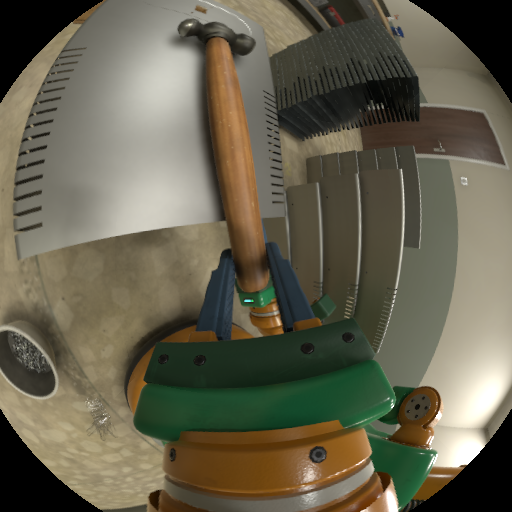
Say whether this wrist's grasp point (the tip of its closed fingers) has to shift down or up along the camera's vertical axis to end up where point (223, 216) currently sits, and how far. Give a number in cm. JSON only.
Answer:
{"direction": "up", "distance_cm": 3.0}

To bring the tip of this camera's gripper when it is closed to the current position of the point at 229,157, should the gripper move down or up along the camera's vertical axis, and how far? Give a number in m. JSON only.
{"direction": "up", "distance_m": 0.068}

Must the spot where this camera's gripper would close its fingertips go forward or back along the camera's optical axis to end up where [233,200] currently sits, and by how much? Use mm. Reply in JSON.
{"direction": "back", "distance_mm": 43}

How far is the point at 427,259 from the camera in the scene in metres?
1.175

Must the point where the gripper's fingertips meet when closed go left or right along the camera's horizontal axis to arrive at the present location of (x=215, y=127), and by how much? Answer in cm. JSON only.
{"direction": "left", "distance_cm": 2.5}

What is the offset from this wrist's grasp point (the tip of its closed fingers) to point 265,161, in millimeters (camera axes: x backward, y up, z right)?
(-3, 97, 15)

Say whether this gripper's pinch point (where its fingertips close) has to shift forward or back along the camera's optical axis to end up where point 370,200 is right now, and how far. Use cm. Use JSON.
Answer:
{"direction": "forward", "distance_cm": 8.5}

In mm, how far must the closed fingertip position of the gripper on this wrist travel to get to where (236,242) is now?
34

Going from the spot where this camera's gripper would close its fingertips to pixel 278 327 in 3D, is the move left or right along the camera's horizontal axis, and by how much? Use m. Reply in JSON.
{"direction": "right", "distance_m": 0.036}

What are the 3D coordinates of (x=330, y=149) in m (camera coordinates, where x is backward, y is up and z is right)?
(-0.915, 0.663, 0.464)

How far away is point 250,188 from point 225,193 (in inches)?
0.75

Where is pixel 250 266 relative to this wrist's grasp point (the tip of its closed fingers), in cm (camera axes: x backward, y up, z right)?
(2.7, -1.1, 0.1)

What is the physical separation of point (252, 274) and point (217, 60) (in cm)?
19.4

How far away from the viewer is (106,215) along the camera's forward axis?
8.1 centimetres

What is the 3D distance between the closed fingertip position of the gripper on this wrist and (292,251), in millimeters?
254

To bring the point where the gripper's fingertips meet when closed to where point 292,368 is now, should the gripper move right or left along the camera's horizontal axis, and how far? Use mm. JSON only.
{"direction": "right", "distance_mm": 17}

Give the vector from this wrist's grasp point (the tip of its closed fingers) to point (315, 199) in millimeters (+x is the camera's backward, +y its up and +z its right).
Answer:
(-152, 106, 120)

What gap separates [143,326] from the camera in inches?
12.83

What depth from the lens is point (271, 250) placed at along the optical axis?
14.7 centimetres
